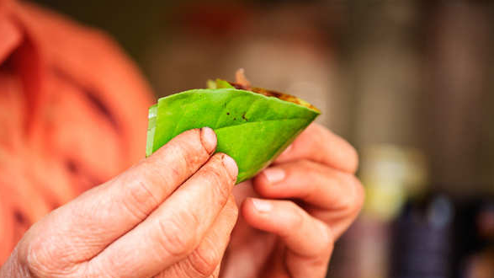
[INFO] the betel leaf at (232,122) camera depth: 42 cm
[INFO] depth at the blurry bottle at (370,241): 93 cm
